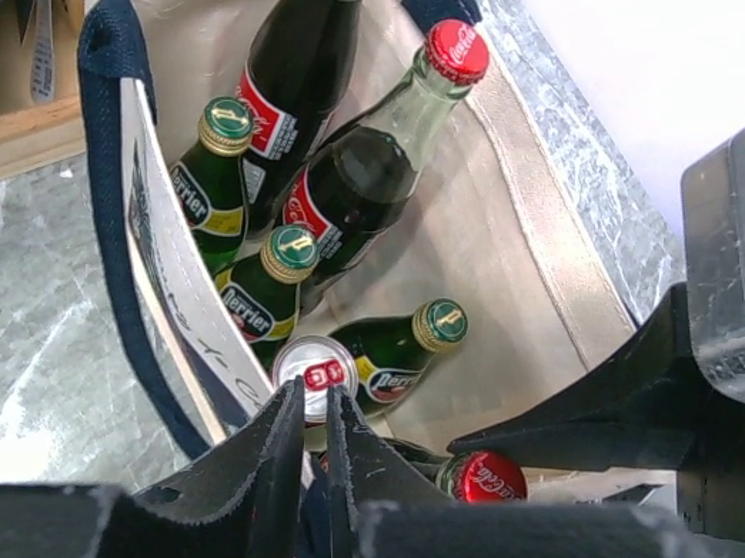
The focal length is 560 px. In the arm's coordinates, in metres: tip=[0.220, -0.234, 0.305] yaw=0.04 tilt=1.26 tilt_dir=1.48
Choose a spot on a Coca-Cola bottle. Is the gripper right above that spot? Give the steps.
Coca-Cola bottle: at (293, 83)
Going straight down, the gripper lands at: (181, 482)
Offset right in the picture ≈ 0.016 m
Offset up in the picture ≈ 0.199 m
Picture right, in the arm's axes = (cos(yaw), sin(yaw)) = (cos(0.04), sin(0.04)) = (0.999, 0.040)
Picture up, in the arm's axes = (-sin(yaw), cos(yaw)) = (-0.040, 0.999)
Move = offset right × picture right + offset up × picture up = 0.016 × (0.999, 0.040) + 0.199 × (-0.040, 0.999) = (0.008, 0.199) m
Goal = tip + move = (0.220, -0.234) + (0.008, 0.199) = (0.228, -0.035) m
Distance to move = √(0.008² + 0.199²) = 0.199 m
Lined up (within 0.02 m)? 0.199 ≥ 0.02, so no
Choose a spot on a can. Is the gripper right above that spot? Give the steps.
Can: at (316, 357)
Going straight down, the gripper lands at: (181, 482)
Offset right in the picture ≈ 0.055 m
Offset up in the picture ≈ 0.062 m
Picture right, in the arm's axes = (cos(yaw), sin(yaw)) = (cos(0.04), sin(0.04)) = (0.999, 0.040)
Picture up, in the arm's axes = (-sin(yaw), cos(yaw)) = (-0.040, 0.999)
Move = offset right × picture right + offset up × picture up = 0.055 × (0.999, 0.040) + 0.062 × (-0.040, 0.999) = (0.052, 0.064) m
Goal = tip + move = (0.220, -0.234) + (0.052, 0.064) = (0.272, -0.170) m
Distance to move = √(0.052² + 0.064²) = 0.082 m
Lined up (within 0.02 m)? 0.082 ≥ 0.02, so no
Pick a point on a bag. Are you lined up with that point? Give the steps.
Bag: at (490, 236)
Going straight down, the gripper lands at: (181, 482)
Offset right in the picture ≈ 0.127 m
Offset up in the picture ≈ 0.118 m
Picture right, in the arm's axes = (cos(yaw), sin(yaw)) = (cos(0.04), sin(0.04)) = (0.999, 0.040)
Picture up, in the arm's axes = (-sin(yaw), cos(yaw)) = (-0.040, 0.999)
Move = offset right × picture right + offset up × picture up = 0.127 × (0.999, 0.040) + 0.118 × (-0.040, 0.999) = (0.122, 0.123) m
Goal = tip + move = (0.220, -0.234) + (0.122, 0.123) = (0.342, -0.111) m
Distance to move = √(0.122² + 0.123²) = 0.173 m
Lined up (within 0.02 m)? 0.173 ≥ 0.02, so no
